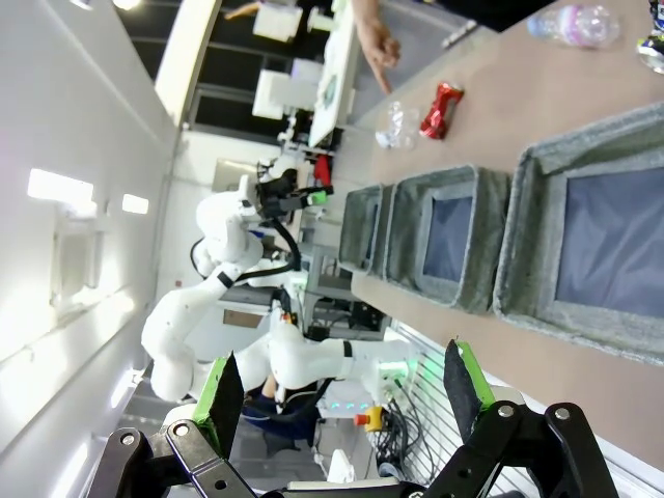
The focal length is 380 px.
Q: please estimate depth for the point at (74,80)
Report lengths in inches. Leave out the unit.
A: 87.6
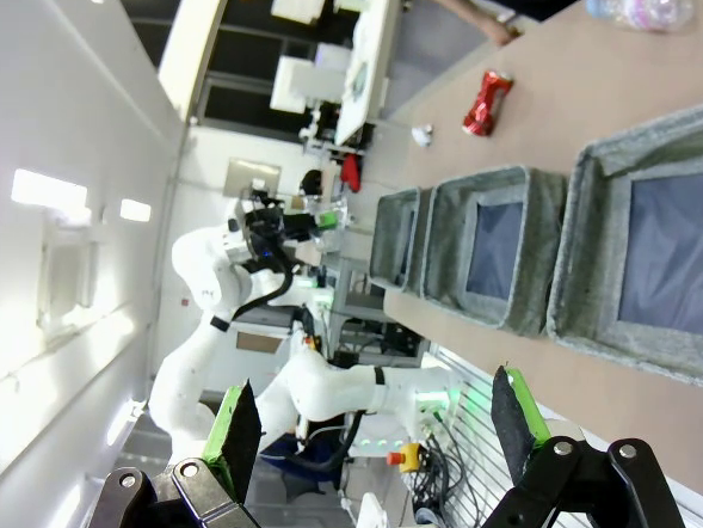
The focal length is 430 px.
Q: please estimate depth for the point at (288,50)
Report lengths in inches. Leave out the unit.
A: 200.8
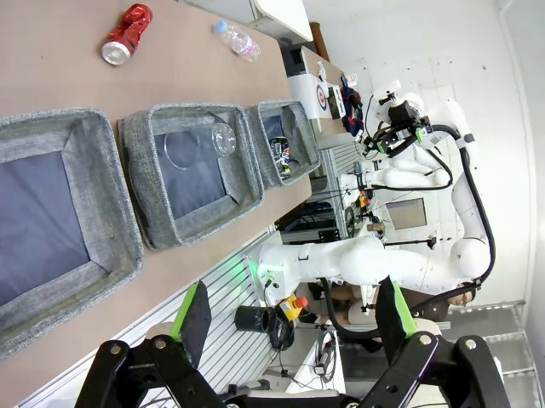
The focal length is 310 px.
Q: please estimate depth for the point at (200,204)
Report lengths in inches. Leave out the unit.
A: 23.7
